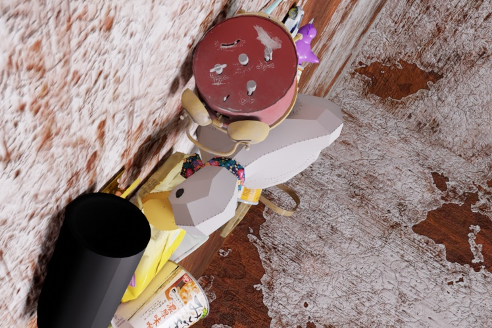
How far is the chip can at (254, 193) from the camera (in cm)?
92.0
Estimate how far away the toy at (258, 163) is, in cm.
75.0
